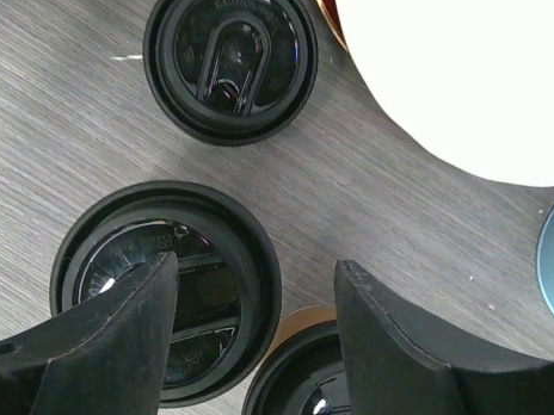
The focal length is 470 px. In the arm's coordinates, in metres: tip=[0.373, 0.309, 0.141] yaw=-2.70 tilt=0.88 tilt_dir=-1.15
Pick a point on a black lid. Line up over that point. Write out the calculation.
Black lid: at (229, 38)
Where the gripper would land: (252, 265)
Error right in the picture ≈ -0.011 m
Error up in the picture ≈ 0.103 m
Picture right, in the arm's axes = (cos(yaw), sin(yaw)) = (cos(-2.70), sin(-2.70)) = (-0.904, -0.427)
Picture up, in the arm's axes = (-sin(yaw), cos(yaw)) = (0.427, -0.904)
Move = error right × picture right + error up × picture up = -0.011 × (-0.904, -0.427) + 0.103 × (0.427, -0.904) = (0.054, -0.088) m
New position = tip + move = (0.373, 0.309) + (0.054, -0.088) = (0.427, 0.221) m
Distance to move = √(0.054² + (-0.088)²) = 0.103 m
Already lined up (within 0.02 m)? 0.103 ≥ 0.02, so no
